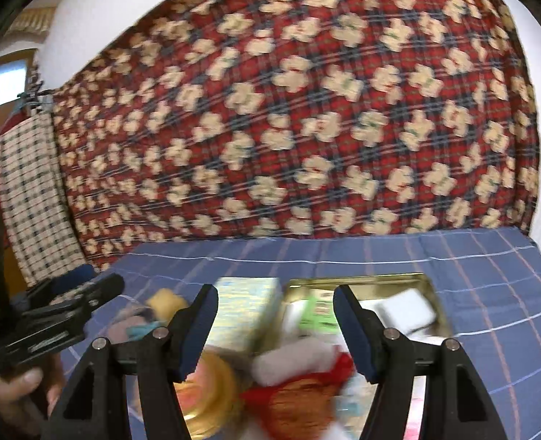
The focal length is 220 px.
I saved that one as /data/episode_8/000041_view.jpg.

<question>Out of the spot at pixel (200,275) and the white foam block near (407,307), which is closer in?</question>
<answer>The white foam block near (407,307) is nearer.</answer>
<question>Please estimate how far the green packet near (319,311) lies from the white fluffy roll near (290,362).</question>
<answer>Somewhere around 8.5 centimetres.</answer>
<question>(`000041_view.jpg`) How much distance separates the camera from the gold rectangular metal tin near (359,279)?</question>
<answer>About 27.3 centimetres from the camera.</answer>
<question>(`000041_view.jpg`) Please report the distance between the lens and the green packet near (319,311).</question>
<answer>Around 24.7 centimetres.</answer>
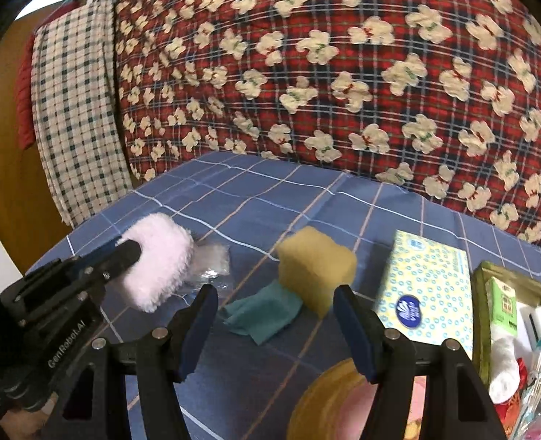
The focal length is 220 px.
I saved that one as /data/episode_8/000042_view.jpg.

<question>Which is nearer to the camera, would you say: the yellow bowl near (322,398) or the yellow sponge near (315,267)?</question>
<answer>the yellow bowl</answer>
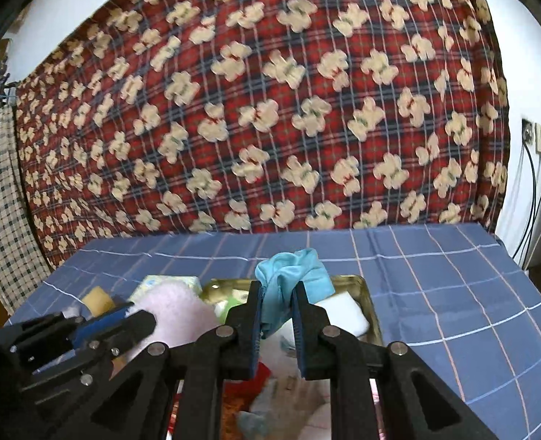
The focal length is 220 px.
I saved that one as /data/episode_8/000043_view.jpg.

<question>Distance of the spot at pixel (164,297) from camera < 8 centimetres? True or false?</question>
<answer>False.</answer>
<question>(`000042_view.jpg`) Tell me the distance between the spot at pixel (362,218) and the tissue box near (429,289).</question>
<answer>18.2 centimetres</answer>
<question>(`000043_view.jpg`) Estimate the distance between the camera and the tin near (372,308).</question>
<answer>It's about 19.4 centimetres away.</answer>
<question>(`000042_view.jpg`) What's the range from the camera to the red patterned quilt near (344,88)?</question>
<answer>Close to 32.7 centimetres.</answer>
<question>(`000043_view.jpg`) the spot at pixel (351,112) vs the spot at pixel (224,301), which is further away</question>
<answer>The spot at pixel (351,112) lies farther out.</answer>
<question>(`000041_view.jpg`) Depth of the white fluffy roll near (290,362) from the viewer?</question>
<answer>I'd estimate 17.5 centimetres.</answer>
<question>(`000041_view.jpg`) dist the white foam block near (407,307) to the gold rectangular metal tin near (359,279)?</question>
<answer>roughly 7.7 centimetres</answer>
